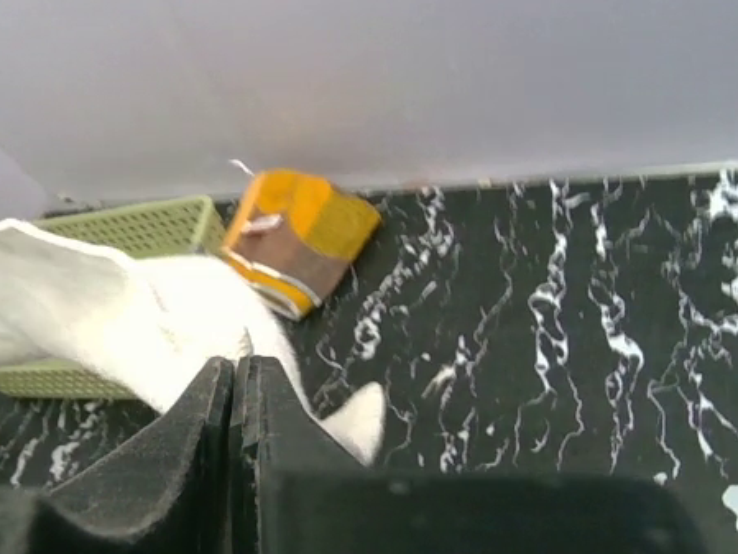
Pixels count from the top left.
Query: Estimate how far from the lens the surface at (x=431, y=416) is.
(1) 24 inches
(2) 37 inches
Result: (1) 24 inches
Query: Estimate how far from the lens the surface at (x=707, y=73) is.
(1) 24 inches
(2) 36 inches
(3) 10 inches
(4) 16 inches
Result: (1) 24 inches
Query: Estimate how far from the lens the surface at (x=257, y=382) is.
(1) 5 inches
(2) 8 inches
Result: (1) 5 inches
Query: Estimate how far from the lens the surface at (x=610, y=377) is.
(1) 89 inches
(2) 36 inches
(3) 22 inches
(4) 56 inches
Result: (3) 22 inches
